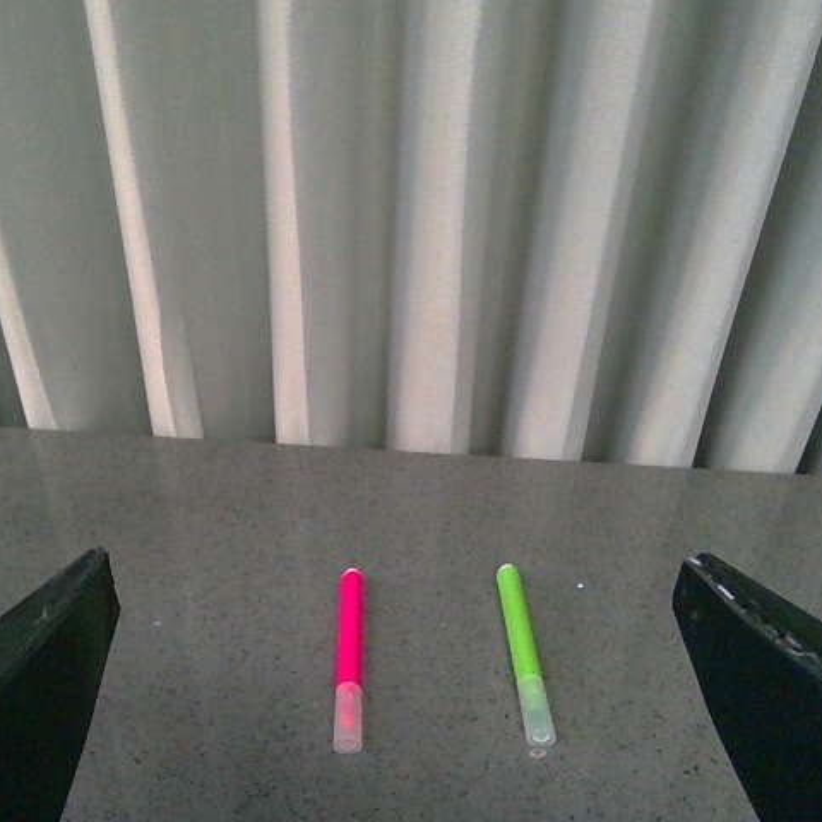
A horizontal scan of the image sees the green marker at [516, 612] before the pink pen at [351, 586]. At which edge, left or right, does the scan finish?

Left

Which way would you flick the green marker at [516, 612], right or left from the camera's view, to shrink its gap to the pink pen at [351, 586]?

Left

